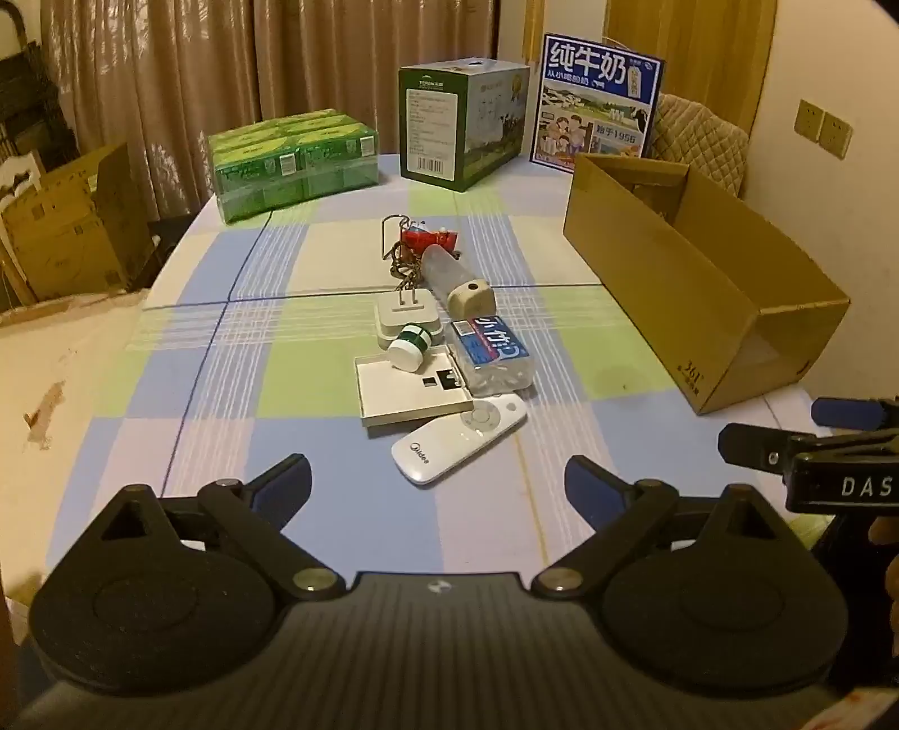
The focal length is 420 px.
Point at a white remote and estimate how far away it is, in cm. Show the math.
Pixel: (444, 442)
Endpoints: (448, 414), (473, 454)
Span in the image = √((473 - 448)² + (454 - 414)²) = 47 px
Physical span ≈ 3.7 cm
Distance = focal length × physical span / span in the image = 420 × 3.7 / 47 = 33.1 cm
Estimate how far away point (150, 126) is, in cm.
120.1
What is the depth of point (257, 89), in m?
1.22
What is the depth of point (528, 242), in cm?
55.2
